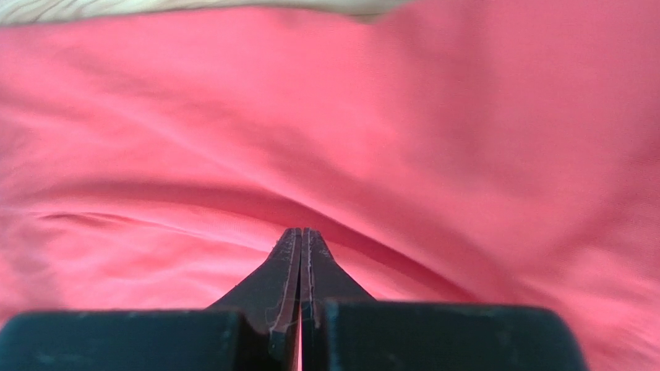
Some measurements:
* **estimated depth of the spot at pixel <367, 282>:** 20.9 centimeters
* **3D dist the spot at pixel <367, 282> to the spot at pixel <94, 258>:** 22.8 centimeters
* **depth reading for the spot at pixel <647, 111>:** 14.5 centimeters
